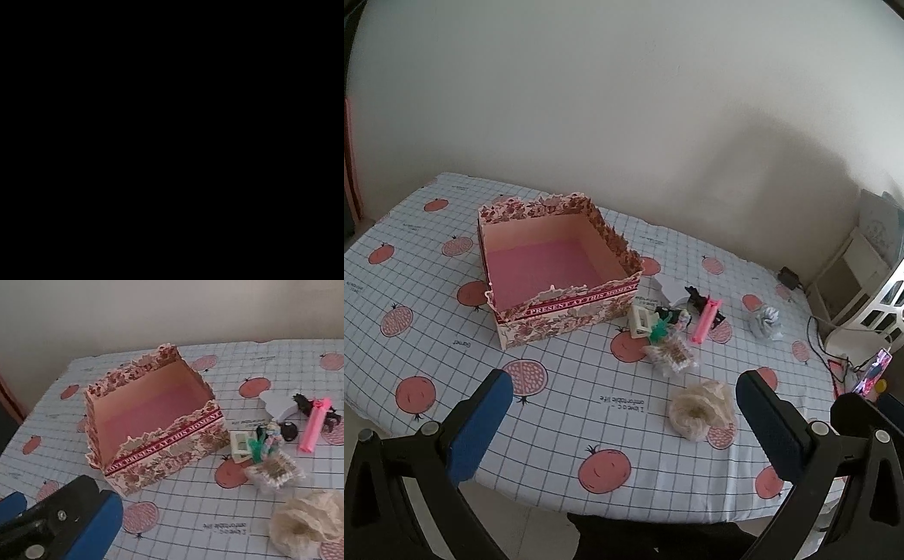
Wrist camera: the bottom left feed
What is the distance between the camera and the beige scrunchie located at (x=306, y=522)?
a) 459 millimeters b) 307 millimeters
b
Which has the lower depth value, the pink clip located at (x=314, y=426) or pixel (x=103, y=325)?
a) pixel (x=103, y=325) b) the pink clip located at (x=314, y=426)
b
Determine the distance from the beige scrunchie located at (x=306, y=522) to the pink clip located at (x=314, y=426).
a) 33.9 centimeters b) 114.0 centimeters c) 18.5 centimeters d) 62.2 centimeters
c
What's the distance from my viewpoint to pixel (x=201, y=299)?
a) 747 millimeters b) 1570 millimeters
a
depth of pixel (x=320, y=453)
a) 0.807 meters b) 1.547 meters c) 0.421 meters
c
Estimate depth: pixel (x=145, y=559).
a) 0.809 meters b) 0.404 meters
b
